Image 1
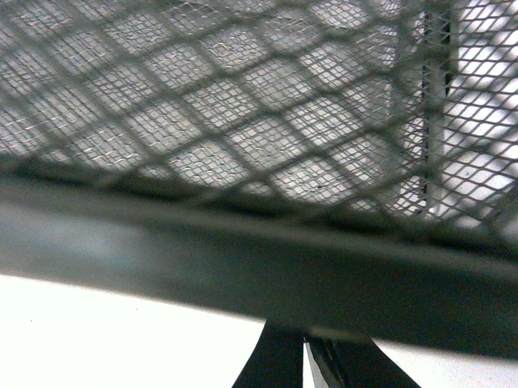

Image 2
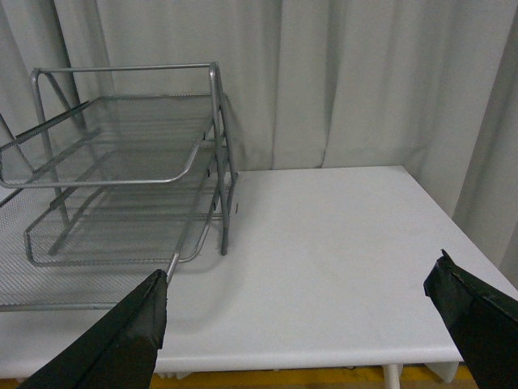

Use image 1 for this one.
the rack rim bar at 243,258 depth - 5.9 cm.
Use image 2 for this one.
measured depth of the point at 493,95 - 62.8 cm.
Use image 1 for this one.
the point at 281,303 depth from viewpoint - 6.2 cm.
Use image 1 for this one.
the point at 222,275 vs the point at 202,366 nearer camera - The point at 222,275.
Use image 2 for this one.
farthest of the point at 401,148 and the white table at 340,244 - The point at 401,148.
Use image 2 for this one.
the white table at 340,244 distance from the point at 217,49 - 42.5 cm.
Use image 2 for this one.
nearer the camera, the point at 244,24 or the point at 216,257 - The point at 216,257.
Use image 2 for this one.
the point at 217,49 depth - 61.0 cm.
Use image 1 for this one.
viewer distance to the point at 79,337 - 16.6 cm.
